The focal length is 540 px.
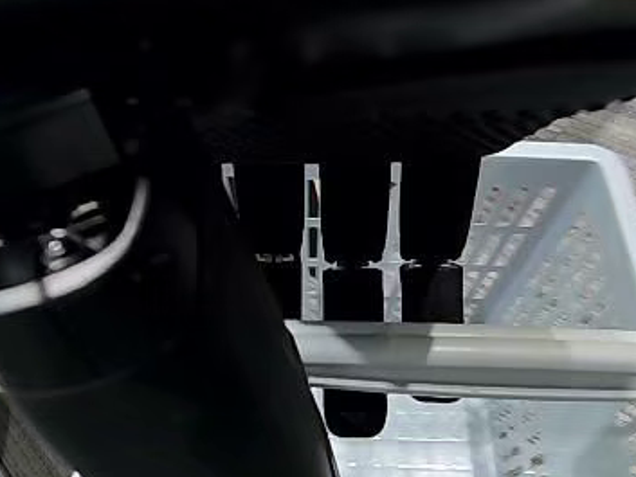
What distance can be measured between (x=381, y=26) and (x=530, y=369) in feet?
0.23

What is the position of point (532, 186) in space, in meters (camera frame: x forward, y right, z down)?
(0.343, 0.130, -0.030)

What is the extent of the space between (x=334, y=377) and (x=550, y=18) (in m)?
0.07

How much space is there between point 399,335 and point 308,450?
0.04 metres

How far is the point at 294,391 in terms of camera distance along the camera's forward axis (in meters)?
0.07

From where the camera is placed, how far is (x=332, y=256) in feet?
0.42

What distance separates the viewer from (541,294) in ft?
1.19

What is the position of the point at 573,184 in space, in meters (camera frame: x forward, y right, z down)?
(0.339, 0.153, -0.031)

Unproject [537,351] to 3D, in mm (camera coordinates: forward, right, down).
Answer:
(97, 40, 20)

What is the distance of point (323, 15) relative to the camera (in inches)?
2.03

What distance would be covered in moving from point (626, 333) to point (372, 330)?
1.84 inches

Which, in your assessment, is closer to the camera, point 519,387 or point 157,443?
point 157,443

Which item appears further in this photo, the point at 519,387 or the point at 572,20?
the point at 519,387

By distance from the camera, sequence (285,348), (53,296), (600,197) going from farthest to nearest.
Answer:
(600,197), (285,348), (53,296)

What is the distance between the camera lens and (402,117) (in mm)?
69

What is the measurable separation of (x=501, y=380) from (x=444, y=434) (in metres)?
0.35

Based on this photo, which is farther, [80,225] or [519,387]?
[519,387]

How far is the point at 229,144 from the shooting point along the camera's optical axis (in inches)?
2.79

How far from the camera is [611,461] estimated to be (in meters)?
0.25

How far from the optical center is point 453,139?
0.08m

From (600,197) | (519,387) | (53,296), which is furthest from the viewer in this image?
(600,197)

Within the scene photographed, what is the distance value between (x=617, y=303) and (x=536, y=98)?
0.859 ft

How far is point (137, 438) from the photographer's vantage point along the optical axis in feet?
0.19
